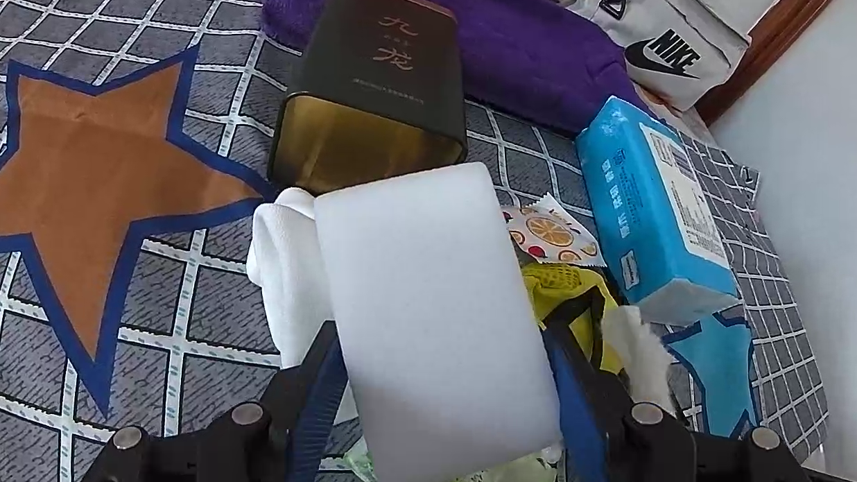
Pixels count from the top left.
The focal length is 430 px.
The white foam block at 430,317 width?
4.8 centimeters, roughly.
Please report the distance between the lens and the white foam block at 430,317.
Close to 10.1 centimeters.
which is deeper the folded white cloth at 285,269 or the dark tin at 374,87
the dark tin
